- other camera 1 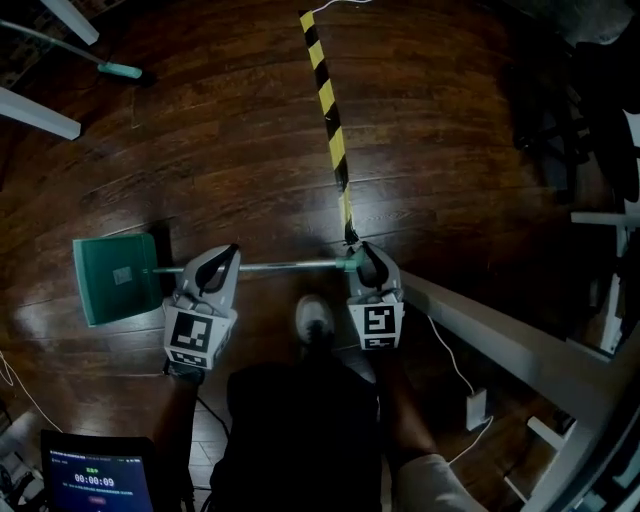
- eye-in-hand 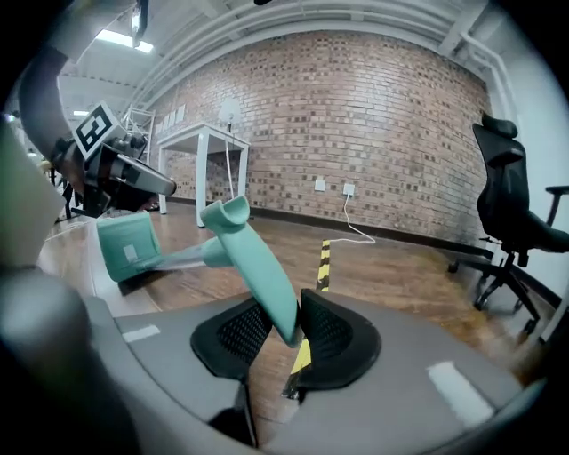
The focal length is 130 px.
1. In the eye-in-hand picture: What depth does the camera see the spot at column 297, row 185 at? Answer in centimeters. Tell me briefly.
It's roughly 124.2 centimeters from the lens.
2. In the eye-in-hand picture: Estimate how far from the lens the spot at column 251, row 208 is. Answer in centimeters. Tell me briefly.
It's 143.8 centimeters away.
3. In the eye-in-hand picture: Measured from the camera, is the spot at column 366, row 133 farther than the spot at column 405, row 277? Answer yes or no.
Yes
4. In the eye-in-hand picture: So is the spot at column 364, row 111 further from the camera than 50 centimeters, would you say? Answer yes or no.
Yes
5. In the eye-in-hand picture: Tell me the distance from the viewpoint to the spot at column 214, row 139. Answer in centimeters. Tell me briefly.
90.1 centimeters.
